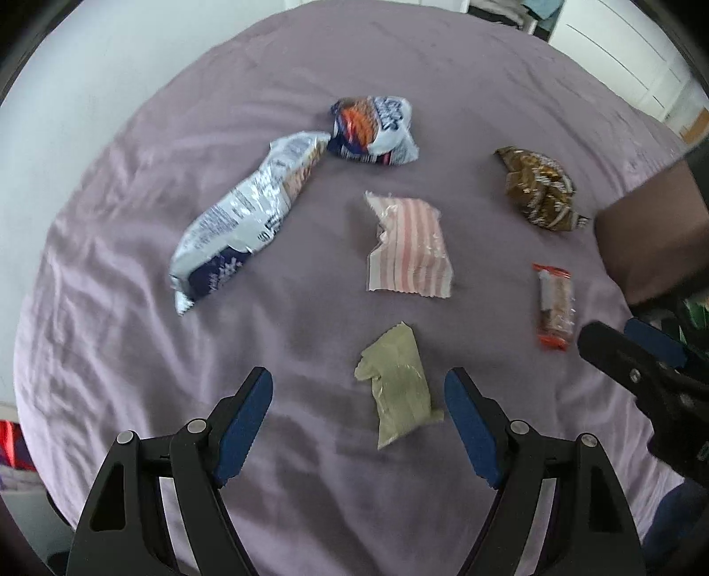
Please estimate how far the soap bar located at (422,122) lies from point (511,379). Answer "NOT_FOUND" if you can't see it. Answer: NOT_FOUND
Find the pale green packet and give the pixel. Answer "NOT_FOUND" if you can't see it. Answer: (397,386)
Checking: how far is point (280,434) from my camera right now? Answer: 11.7 centimeters
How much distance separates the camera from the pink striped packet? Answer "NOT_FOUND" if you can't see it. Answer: 14.1 centimeters
